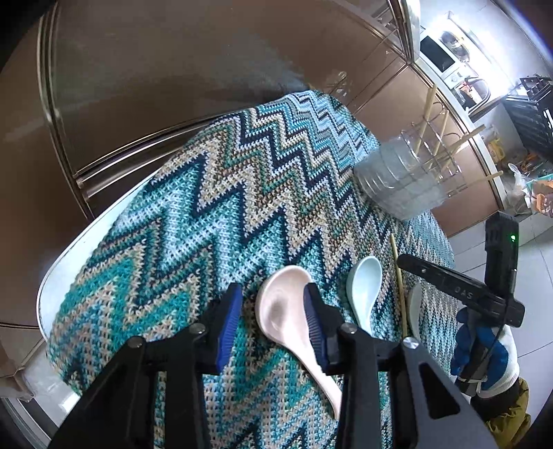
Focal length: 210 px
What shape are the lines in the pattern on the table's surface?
The lines are zigzags.
Which is farther away in this picture, the pink spoon near (283,311) or the pale blue spoon near (364,290)?
pale blue spoon
Judging from the image, how far is the loose chopstick near (399,286) from the white spoon near (414,307) (millimetres)? Number only.
39
How far is it from the pink spoon near (283,311) over to the pale blue spoon near (364,290) (millimetres)? Number only.
90
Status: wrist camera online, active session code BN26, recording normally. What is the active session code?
The active session code is BN26.
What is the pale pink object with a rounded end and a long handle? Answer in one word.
Spoon
depth of the spot at (250,381)
Use millimetres. Number only.
112
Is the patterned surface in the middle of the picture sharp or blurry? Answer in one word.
Sharp
